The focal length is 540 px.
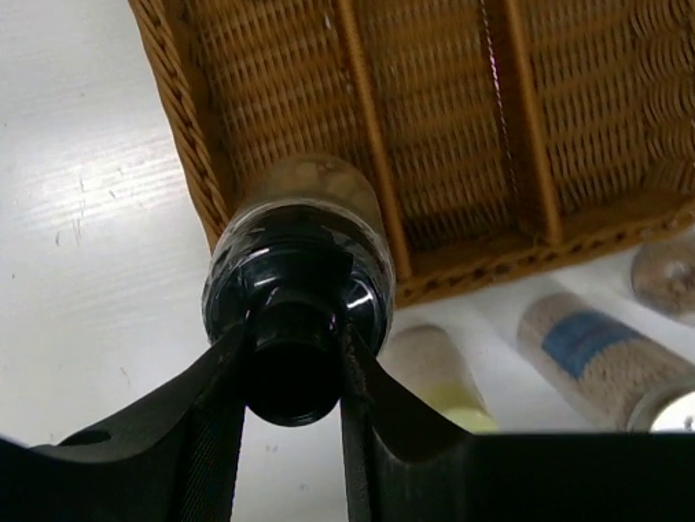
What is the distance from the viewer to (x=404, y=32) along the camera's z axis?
331 millimetres

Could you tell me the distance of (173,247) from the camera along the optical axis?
1.174 feet

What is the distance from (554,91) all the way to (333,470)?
1.000 feet

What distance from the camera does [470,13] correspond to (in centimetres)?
33.2

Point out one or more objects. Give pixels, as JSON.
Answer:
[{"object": "clear shaker", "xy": [304, 232]}]

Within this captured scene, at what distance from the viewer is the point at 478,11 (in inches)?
13.03

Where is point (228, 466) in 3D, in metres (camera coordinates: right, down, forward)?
(-0.023, 0.040, 0.102)

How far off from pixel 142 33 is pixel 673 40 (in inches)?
11.43

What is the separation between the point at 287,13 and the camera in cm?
32.5

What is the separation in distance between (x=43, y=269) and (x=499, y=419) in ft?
1.126

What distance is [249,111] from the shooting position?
33.5cm

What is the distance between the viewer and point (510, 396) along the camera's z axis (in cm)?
40.3

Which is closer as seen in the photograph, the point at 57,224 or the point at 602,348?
the point at 602,348

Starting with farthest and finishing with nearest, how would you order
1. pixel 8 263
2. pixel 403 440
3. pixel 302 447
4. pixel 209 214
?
1. pixel 302 447
2. pixel 8 263
3. pixel 209 214
4. pixel 403 440

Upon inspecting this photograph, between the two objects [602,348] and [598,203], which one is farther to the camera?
[598,203]

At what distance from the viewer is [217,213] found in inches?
11.76

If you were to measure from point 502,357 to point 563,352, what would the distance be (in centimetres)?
7.2

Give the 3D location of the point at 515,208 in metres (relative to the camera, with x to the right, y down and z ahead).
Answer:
(0.108, -0.034, 0.354)
